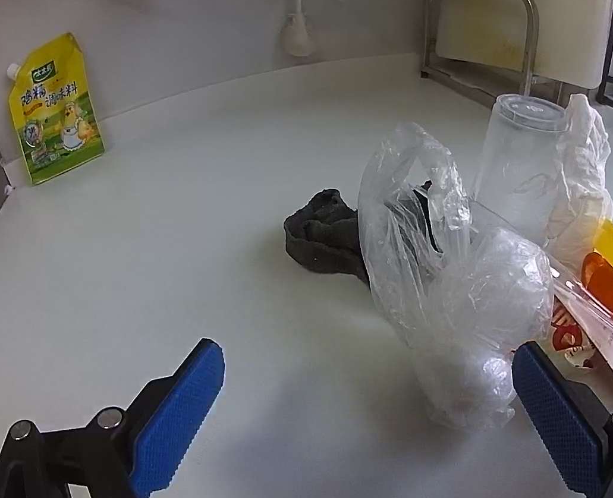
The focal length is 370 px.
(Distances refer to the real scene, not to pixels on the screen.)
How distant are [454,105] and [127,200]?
1.318ft

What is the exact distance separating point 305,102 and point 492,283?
407mm

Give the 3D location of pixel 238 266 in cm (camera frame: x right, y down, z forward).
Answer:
(-4.5, 1.2, 23.9)

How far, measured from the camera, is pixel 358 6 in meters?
0.43

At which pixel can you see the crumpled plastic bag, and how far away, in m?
[446,284], 0.131 m

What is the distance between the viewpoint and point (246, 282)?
228mm

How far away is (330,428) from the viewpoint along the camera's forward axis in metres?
0.15

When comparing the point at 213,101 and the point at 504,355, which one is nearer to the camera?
the point at 504,355

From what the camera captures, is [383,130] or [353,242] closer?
[353,242]

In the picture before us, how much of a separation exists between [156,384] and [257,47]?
1.532 feet

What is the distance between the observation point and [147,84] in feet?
1.38

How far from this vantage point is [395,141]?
159 mm

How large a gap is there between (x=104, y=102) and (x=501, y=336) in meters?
0.51

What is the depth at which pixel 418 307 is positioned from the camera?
14.3cm

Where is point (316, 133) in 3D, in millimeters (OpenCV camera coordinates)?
(9, -125, 382)

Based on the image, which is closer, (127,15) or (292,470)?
(292,470)

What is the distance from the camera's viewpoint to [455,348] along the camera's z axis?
12.7cm

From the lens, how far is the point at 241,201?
0.30 m
